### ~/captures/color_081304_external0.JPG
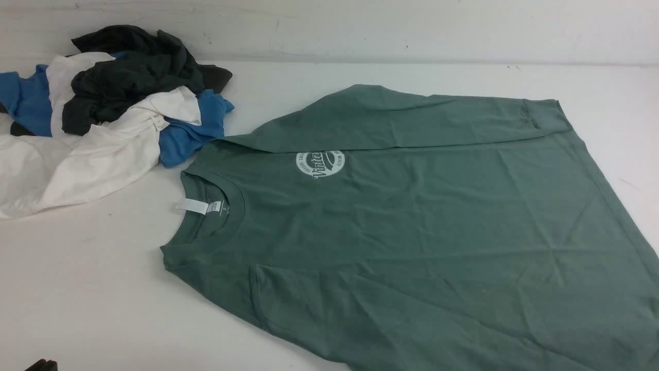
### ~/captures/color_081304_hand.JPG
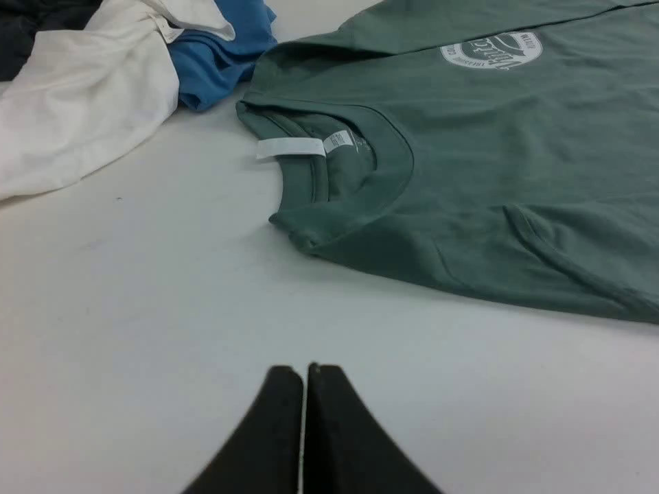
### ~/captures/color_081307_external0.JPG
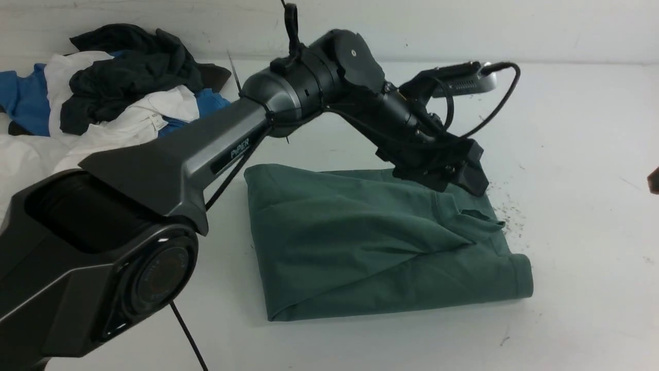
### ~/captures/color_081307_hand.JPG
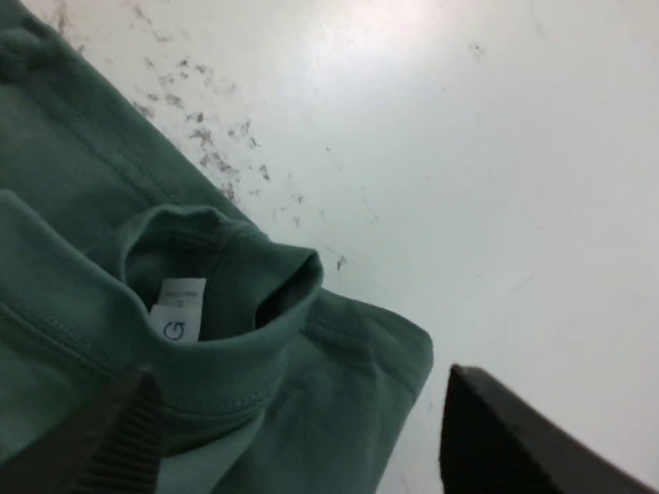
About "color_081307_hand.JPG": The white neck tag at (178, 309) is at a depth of two hundred twelve millimetres.
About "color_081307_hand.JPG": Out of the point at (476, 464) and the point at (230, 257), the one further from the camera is the point at (230, 257).
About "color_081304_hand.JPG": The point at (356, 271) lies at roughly three hundred thirty-nine millimetres from the camera.
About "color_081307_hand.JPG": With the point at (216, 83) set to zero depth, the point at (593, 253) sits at one hundred forty-five millimetres.
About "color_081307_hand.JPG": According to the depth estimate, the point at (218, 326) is two hundred seventeen millimetres from the camera.
